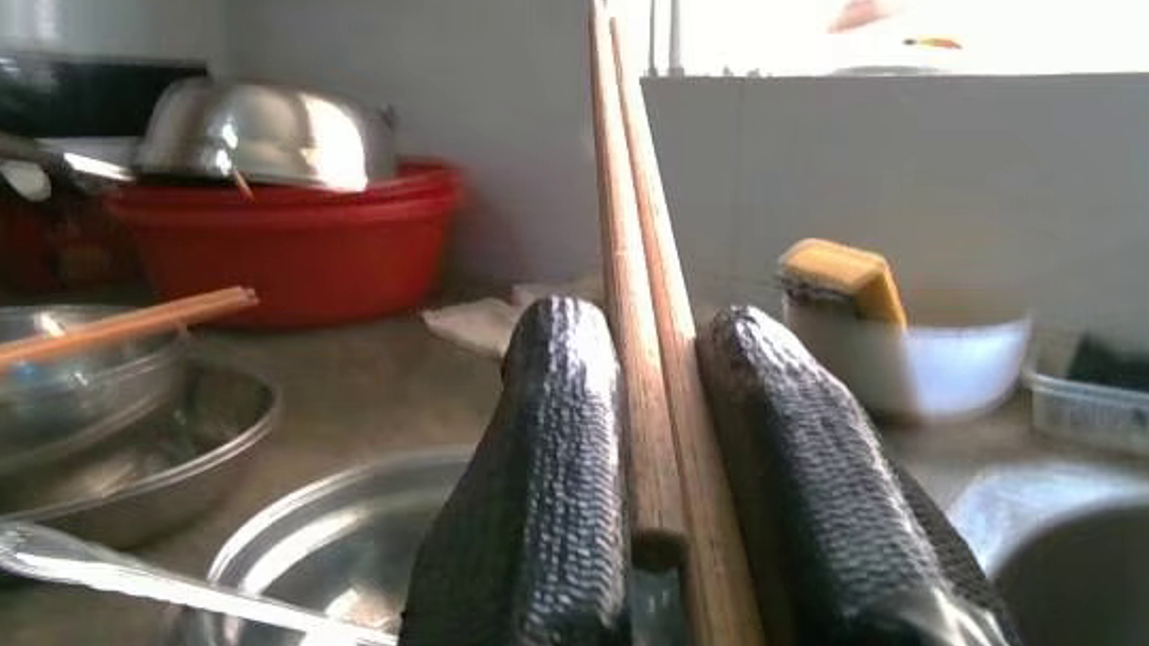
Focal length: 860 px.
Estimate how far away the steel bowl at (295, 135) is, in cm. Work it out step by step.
Real size ≈ 18.5 cm
Edges: (150, 124), (391, 143)
Size in pixels = √((391 − 150)² + (143 − 124)²) = 242 px
Distance from the camera = focal length × real size ÷ size in pixels = 860 × 18.5 ÷ 242 = 65.7 cm
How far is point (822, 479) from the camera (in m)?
0.065
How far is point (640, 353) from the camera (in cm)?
9.5
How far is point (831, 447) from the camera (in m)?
0.068
